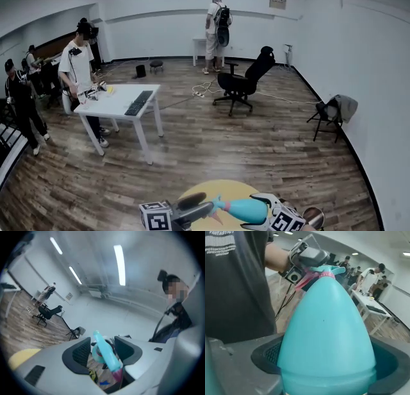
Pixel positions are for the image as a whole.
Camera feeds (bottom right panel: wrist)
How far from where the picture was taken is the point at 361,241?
2.190 m

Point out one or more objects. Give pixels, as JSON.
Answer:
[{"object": "bottle", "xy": [325, 333]}]

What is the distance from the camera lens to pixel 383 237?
5.188 feet

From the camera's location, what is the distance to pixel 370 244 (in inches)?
83.11

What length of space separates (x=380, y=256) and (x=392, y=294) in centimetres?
254.1

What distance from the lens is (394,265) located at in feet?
7.598

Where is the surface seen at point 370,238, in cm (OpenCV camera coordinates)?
(286.7, -351.8, 189.7)

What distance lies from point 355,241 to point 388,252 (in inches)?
84.07

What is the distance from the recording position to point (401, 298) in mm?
2420

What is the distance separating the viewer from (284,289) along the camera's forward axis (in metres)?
2.736

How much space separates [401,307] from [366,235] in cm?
439.6

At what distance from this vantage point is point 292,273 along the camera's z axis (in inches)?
8.42

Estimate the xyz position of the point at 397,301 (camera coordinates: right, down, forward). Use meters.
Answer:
(5.047, -0.365, 2.738)

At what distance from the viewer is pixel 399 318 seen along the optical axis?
8.548 feet
